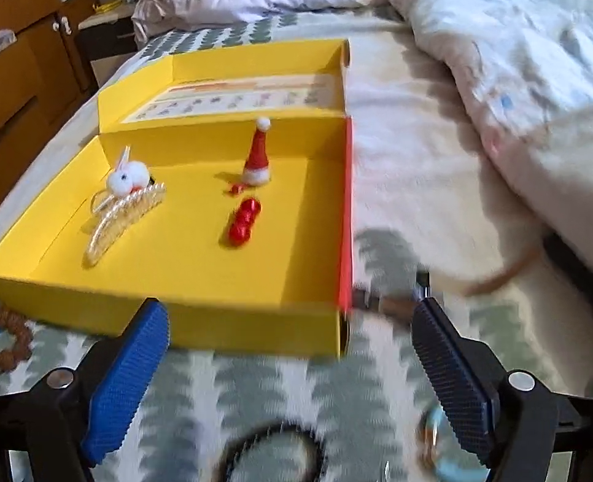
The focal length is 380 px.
Let me know the depth of point (193, 99).

50.4 cm or so.

Guess how far point (204, 352) is from the lens.

The depth is 26.5 cm.

From this vantage point, how far off is point (63, 242)?

Close to 36.8 cm.

Which one is more distant from the lens: point (63, 259) or point (432, 20)?

Probably point (432, 20).

